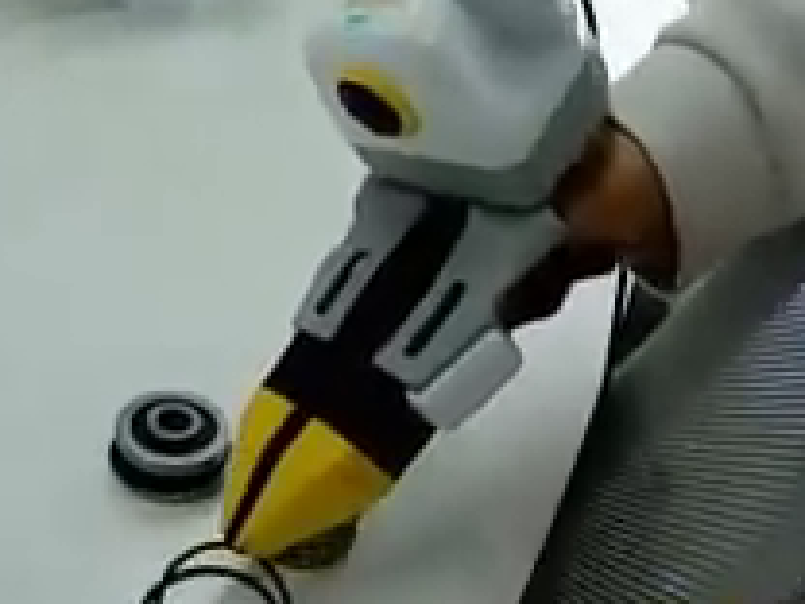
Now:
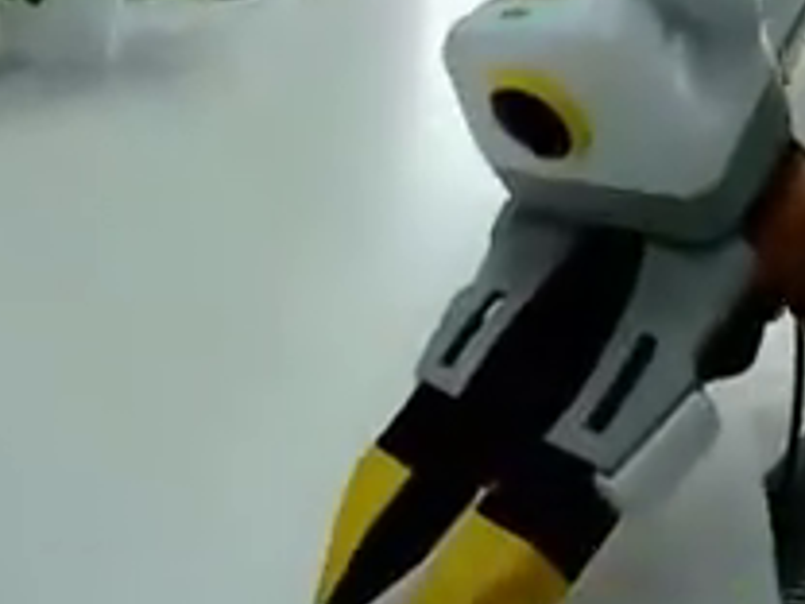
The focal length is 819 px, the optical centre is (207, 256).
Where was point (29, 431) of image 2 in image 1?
[65, 249]
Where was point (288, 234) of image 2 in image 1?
[296, 150]
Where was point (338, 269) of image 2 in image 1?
[325, 177]
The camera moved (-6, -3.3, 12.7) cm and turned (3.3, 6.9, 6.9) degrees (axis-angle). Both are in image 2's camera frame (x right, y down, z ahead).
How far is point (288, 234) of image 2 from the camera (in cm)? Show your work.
Match in image 1: (296, 150)
Lens distortion: small
Without the rotation = (296, 150) rotated by (-3.3, -6.9, -6.9) degrees = (187, 194)
Parallax in x = 187 - 288 = -101 px
Pixels from centre = 187 - 207 = -20 px
Depth = (focal length · move right - pixels from centre · move ahead) / parallax = (819 · (-6) - (-20) · 12.7) / (-101) = (-4914 - (-254)) / (-101) = -4660 / (-101) = 46.1 cm
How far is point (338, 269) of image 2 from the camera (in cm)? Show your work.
Match in image 1: (325, 177)
Lens distortion: small
Without the rotation = (325, 177) rotated by (-3.3, -6.9, -6.9) degrees = (218, 217)
Parallax in x = 218 - 338 = -120 px
Pixels from centre = 218 - 207 = 11 px
Depth = (focal length · move right - pixels from centre · move ahead) / parallax = (819 · (-6) - 11 · 12.7) / (-120) = (-4914 - 139.7) / (-120) = -5053.7 / (-120) = 42.1 cm
